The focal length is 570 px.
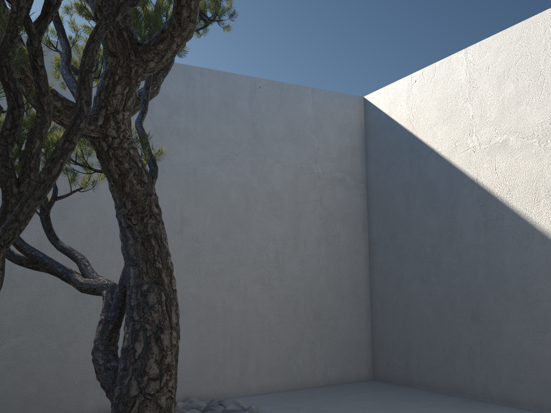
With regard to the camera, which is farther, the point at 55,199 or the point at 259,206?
the point at 259,206

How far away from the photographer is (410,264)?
5.03m

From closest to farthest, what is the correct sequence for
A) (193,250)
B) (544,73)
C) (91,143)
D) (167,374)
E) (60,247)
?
(167,374) < (91,143) < (60,247) < (544,73) < (193,250)

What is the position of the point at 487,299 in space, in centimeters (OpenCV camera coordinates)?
(161, 70, 430)

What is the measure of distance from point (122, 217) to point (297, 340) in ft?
12.3

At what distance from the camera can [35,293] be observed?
396 centimetres

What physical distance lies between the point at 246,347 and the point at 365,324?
1.29 metres

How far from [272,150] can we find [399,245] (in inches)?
56.0

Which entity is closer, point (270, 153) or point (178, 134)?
point (178, 134)

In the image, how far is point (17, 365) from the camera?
3823 mm

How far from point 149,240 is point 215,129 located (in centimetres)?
349

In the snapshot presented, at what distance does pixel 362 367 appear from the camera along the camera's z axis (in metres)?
5.30

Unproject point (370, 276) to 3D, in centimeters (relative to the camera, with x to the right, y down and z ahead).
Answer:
(92, 68, 548)

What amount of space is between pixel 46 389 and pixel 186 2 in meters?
3.44

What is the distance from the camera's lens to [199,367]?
176 inches

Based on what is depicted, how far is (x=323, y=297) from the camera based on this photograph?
17.0 ft

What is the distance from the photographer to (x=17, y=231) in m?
0.91

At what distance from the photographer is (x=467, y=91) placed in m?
4.62

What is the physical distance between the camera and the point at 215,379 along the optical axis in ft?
14.9

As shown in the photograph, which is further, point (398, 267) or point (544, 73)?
point (398, 267)

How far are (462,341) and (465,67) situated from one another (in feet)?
7.13

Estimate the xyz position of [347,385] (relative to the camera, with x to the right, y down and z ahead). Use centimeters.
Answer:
(66, 162, 503)

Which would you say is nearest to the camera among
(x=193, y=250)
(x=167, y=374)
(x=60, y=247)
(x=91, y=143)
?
(x=167, y=374)
